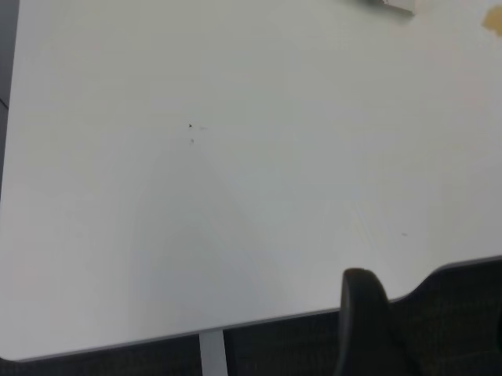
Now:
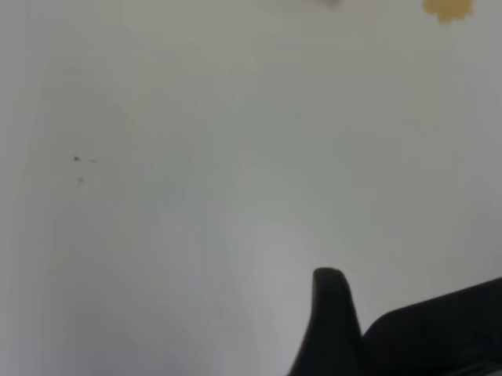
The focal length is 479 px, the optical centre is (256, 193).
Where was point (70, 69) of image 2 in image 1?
[188, 62]
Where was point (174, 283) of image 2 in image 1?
[252, 220]
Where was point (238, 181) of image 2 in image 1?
[313, 147]
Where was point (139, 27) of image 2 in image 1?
[243, 35]
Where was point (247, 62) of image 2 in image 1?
[327, 59]
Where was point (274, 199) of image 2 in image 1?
[342, 162]
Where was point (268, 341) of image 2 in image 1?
[329, 274]
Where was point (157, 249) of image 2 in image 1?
[241, 193]
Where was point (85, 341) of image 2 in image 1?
[177, 256]
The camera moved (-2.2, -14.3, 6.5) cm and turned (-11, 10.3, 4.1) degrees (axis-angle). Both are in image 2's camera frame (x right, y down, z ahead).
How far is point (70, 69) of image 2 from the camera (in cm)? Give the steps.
Match in image 1: (188, 62)
Lens distortion: small
Corrected for the turn = (188, 62) rotated by (11, -10.3, -4.1) degrees = (73, -44)
Shift in y = -44 - 69 = -113 px
Pixels from centre = -44 - 193 = -237 px
Depth = (focal length * move down - pixels from centre * move ahead) / shift = (479 * (-14.3) - (-237) * 6.5) / (-113) = (-6849.7 - (-1540.5)) / (-113) = -5309.2 / (-113) = 47.0 cm
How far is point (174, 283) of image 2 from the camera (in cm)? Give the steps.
Match in image 1: (252, 220)
Lens distortion: small
Corrected for the turn = (252, 220) rotated by (11, -10.3, -4.1) degrees = (163, 130)
Shift in y = 130 - 283 = -153 px
Pixels from centre = 130 - 193 = -63 px
Depth = (focal length * move down - pixels from centre * move ahead) / shift = (479 * (-14.3) - (-63) * 6.5) / (-153) = (-6849.7 - (-409.5)) / (-153) = -6440.2 / (-153) = 42.1 cm
